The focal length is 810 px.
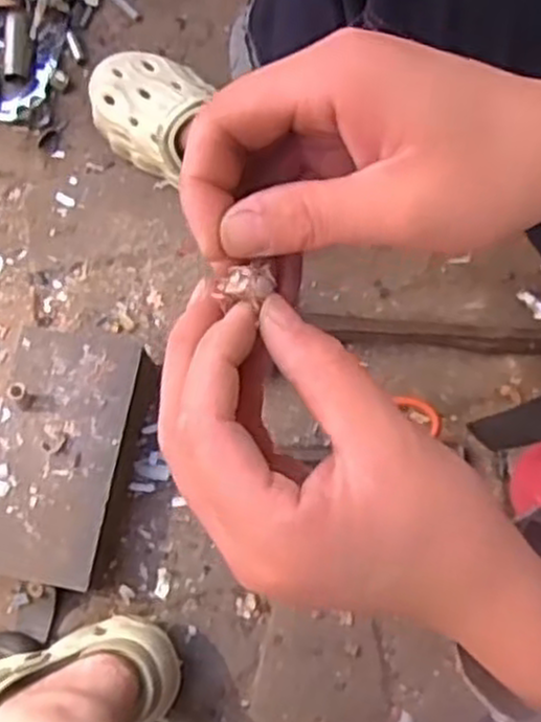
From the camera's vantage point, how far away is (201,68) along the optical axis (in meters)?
0.855

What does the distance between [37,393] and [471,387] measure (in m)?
0.408

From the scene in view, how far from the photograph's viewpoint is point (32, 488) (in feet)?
2.332

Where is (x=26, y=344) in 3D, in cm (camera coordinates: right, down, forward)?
(-22.2, -1.5, 73.8)

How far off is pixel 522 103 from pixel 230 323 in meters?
0.111

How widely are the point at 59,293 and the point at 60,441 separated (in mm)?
166

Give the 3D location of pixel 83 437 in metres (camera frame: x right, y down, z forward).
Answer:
(-0.166, 0.068, 0.719)

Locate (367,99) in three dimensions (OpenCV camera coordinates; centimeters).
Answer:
(2.8, -7.6, 23.2)

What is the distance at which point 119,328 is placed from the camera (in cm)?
80.2

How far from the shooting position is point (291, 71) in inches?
9.29

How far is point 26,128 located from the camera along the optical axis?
0.836 meters

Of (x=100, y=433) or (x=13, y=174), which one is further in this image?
(x=13, y=174)

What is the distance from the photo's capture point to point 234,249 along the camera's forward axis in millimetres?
251

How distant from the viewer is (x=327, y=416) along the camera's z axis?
24.8 centimetres

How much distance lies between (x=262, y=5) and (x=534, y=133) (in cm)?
36.7

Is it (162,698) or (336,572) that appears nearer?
(336,572)

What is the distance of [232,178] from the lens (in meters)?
0.251

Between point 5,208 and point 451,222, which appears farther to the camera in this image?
point 5,208

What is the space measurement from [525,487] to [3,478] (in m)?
0.442

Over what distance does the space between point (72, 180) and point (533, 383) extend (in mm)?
506

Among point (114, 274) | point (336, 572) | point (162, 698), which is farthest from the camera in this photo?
point (114, 274)

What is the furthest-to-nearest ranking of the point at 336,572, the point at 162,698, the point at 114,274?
the point at 114,274 → the point at 162,698 → the point at 336,572

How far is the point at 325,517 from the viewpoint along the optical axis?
23.4 cm
